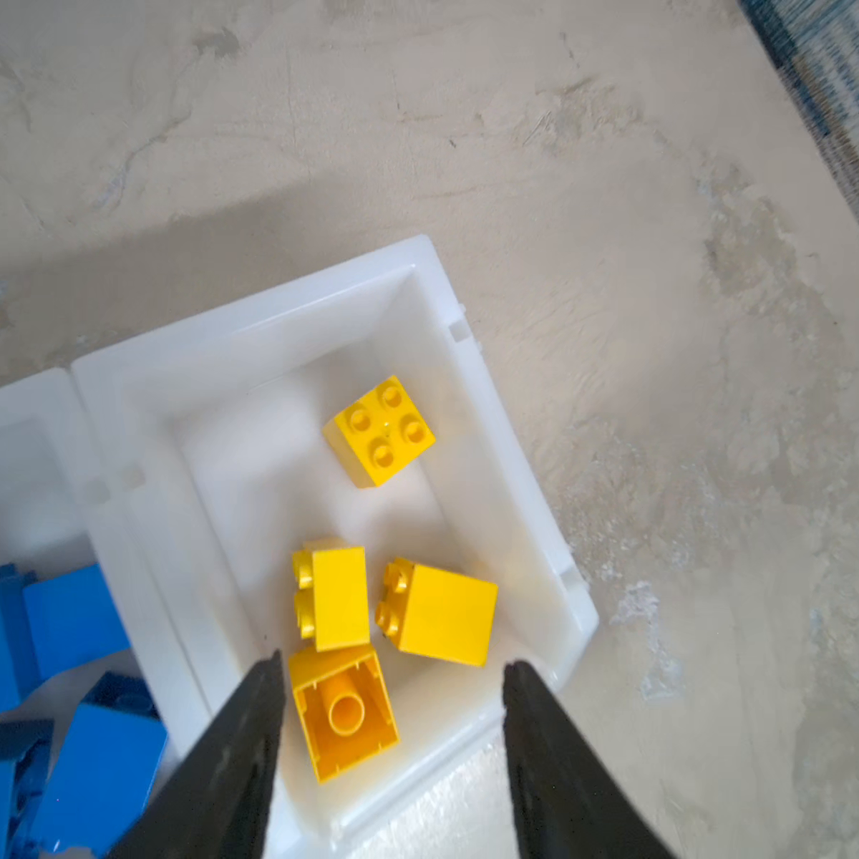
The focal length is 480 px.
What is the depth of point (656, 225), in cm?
30.2
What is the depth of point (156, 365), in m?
0.142
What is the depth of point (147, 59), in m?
0.236
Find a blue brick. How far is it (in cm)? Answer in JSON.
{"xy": [74, 618], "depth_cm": 17.7}
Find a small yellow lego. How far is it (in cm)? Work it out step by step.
Location: (336, 681)
Opposite edges: (300, 719), (387, 695)
Span in the image = √((387 − 300)² + (719 − 695)²) = 90 px
Real span ≈ 3.2 cm
Distance = focal length × real span ÷ span in the image = 480 × 3.2 ÷ 90 = 17.1 cm
